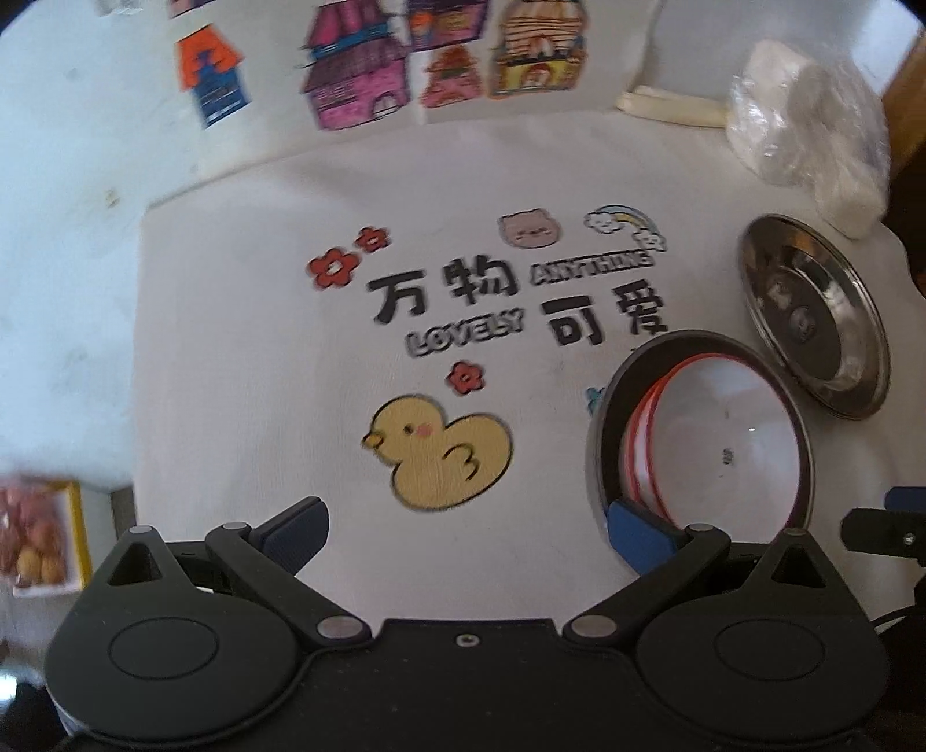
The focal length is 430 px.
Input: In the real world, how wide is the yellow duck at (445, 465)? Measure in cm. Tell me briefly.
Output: 4.7 cm, roughly.
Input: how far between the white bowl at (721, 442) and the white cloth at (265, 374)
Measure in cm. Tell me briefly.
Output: About 24.1 cm apart.
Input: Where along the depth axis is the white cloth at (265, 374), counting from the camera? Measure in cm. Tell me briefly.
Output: Depth: 22.3 cm.
